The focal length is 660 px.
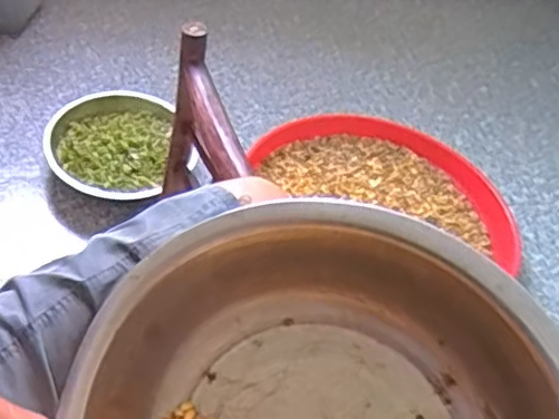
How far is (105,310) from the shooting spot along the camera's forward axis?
488 millimetres

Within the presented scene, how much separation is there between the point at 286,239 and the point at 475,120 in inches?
44.55

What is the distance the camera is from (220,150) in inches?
30.60

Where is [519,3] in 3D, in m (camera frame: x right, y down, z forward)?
(0.615, -0.547, 1.934)

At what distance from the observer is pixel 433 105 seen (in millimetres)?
1564

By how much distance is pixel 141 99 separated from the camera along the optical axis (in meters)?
1.260

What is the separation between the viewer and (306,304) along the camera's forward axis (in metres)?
0.569

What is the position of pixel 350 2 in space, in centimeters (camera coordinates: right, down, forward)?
(17.5, -54.1, 180.7)

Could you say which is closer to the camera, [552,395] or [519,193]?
[552,395]

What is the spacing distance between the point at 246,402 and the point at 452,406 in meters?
0.156

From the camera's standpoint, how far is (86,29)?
144.5 cm

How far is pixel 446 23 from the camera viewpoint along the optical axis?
179.9 cm

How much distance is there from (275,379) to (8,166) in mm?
793

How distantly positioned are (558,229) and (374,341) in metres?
0.909

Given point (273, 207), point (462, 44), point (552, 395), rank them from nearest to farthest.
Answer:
1. point (552, 395)
2. point (273, 207)
3. point (462, 44)

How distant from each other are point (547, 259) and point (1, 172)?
3.246 ft

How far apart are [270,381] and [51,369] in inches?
7.31

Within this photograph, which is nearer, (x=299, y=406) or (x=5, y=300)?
(x=5, y=300)

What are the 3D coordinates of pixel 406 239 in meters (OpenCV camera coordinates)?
(0.085, 0.021, 0.494)

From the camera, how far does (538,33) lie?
1.849 metres

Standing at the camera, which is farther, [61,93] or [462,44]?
[462,44]

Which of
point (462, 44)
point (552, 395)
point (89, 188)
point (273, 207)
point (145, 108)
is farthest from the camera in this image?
point (462, 44)

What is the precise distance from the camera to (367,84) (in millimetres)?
1554
